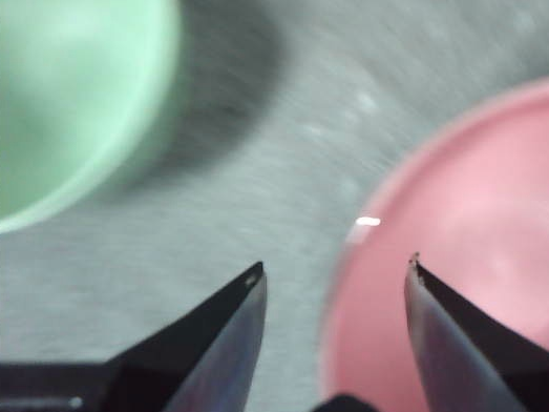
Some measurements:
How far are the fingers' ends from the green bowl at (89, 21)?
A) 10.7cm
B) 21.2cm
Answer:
B)
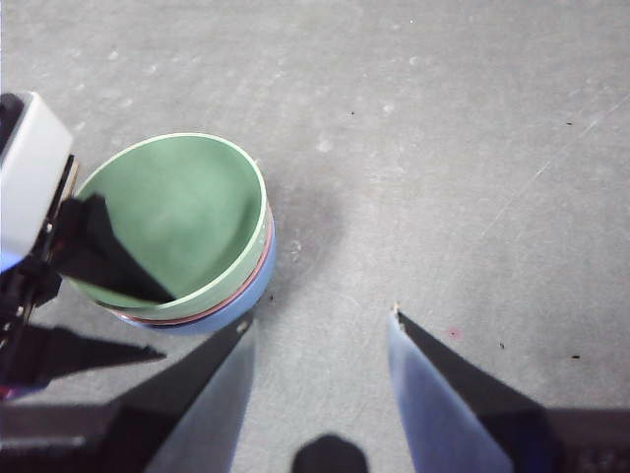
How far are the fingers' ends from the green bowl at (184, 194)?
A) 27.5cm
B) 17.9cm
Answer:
A)
